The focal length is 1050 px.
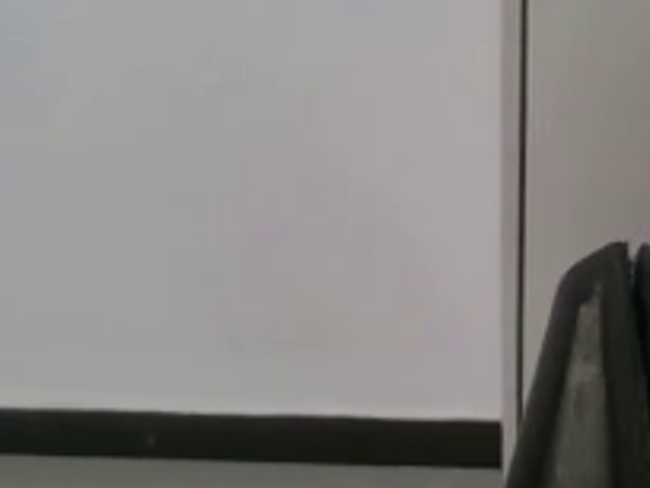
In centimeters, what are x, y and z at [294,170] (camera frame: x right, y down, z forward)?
(-1.9, -5.4, 81.4)

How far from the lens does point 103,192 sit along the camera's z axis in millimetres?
857

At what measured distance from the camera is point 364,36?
73.5cm

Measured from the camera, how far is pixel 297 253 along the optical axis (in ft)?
2.835

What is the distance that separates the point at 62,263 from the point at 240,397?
0.192 m

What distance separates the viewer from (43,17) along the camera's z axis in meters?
0.772

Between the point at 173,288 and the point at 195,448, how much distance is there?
0.628 feet

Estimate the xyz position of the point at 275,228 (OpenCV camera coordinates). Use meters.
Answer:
(-0.035, -0.012, 0.851)

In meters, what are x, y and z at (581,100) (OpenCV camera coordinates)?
(0.110, -0.062, 0.446)

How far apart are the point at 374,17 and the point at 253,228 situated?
0.690 ft

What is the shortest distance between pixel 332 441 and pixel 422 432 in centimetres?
8.5

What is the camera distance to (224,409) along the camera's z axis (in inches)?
39.15

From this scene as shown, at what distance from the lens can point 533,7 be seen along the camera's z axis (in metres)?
0.422

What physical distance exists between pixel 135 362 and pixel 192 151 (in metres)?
0.241

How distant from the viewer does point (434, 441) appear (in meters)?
0.969

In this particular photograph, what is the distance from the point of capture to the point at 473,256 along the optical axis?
0.838 meters

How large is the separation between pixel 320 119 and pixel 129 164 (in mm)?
153

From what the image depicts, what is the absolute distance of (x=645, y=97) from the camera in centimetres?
44.1
